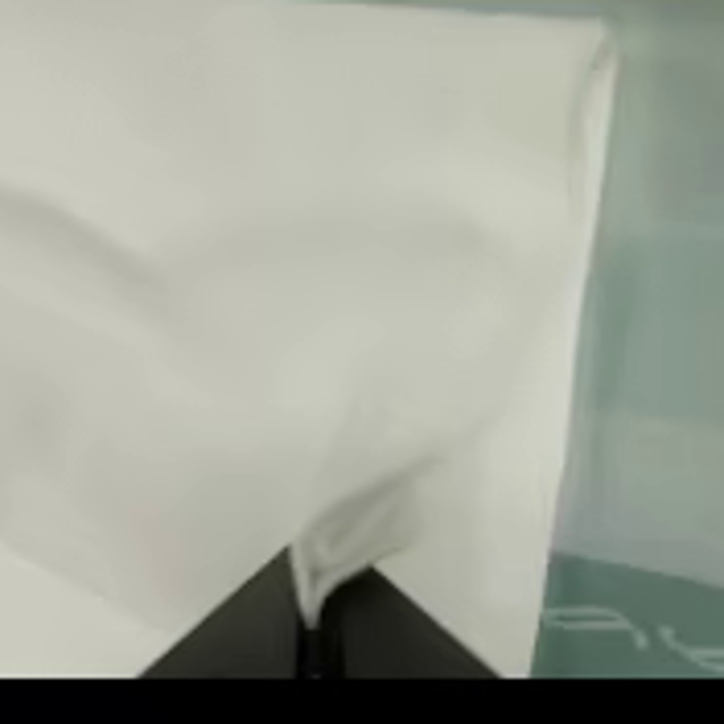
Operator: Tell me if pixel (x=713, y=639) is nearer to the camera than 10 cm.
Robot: No.
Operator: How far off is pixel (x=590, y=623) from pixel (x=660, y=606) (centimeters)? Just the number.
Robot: 1.9
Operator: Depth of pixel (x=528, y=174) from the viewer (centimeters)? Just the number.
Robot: 20.1
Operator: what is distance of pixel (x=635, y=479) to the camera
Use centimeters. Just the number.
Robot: 22.2
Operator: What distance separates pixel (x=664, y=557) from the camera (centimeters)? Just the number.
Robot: 22.7
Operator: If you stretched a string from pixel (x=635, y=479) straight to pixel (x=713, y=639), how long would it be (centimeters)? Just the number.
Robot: 4.6
